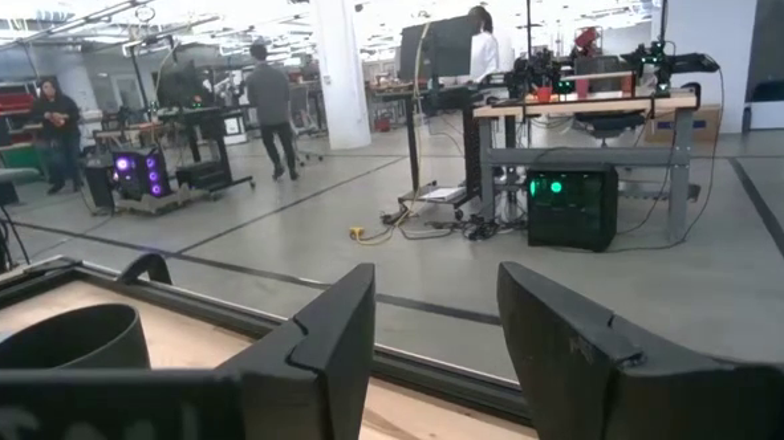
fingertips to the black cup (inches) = 11
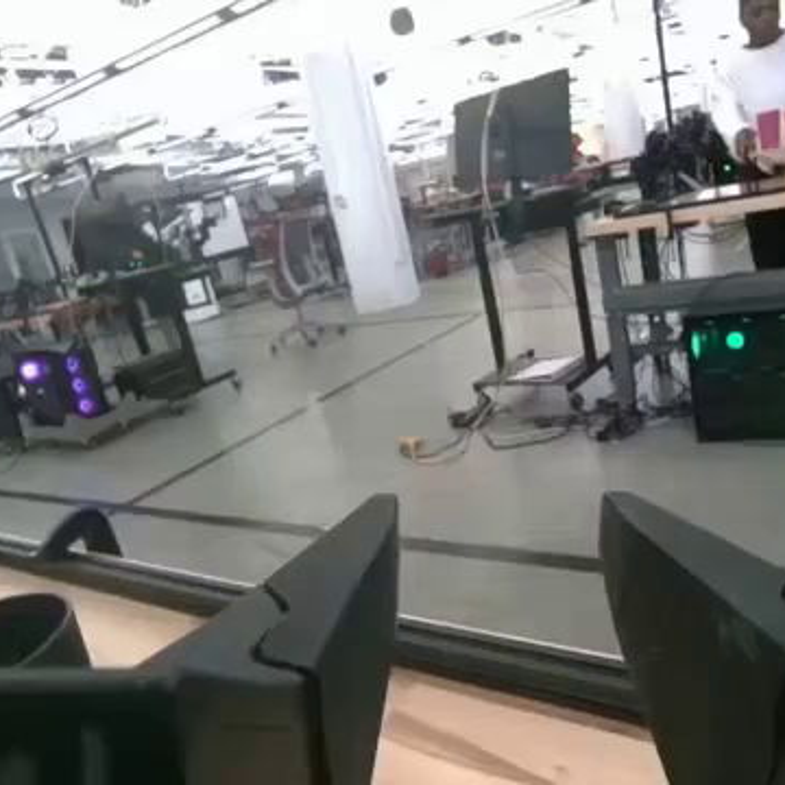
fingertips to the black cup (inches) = 11
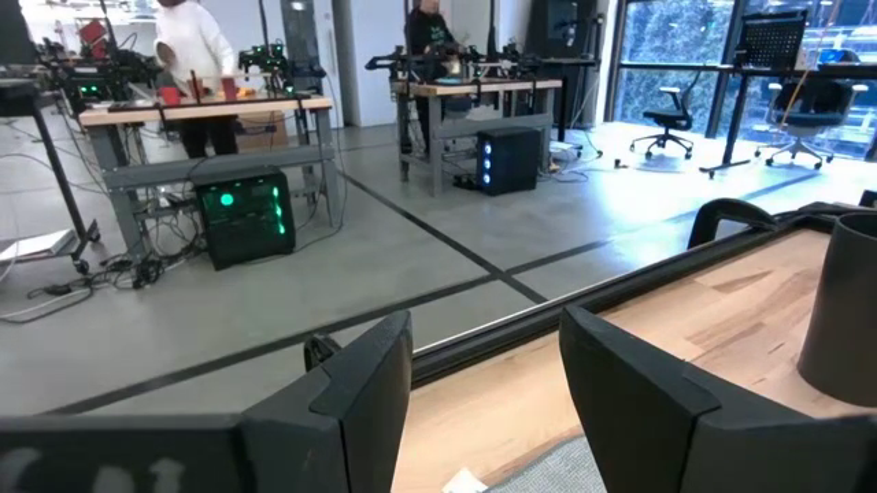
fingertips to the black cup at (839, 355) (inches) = 15
